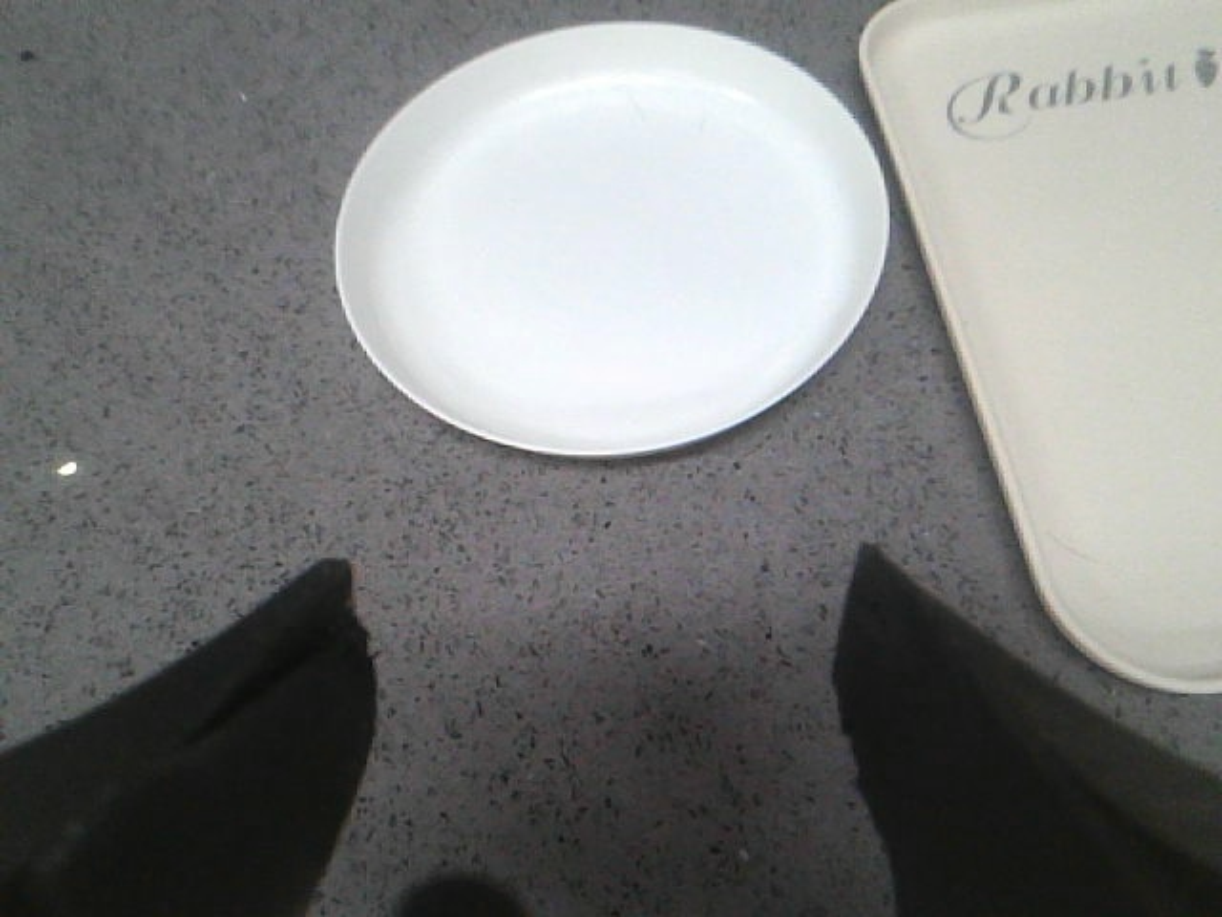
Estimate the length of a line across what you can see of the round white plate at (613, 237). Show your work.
Actual span ≈ 18.2 cm
Edges: (337, 239), (884, 239)
Apparent span = 884 − 337 = 547 px
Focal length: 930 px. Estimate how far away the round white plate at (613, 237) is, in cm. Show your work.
Depth = focal length × actual span / apparent span = 930 × 18.2 / 547 = 30.9 cm
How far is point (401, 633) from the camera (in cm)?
26.8
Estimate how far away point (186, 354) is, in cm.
32.5
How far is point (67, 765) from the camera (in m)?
0.070
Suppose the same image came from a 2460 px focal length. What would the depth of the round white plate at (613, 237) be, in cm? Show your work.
Depth = focal length × actual span / apparent span = 2460 × 18.2 / 547 = 81.9 cm
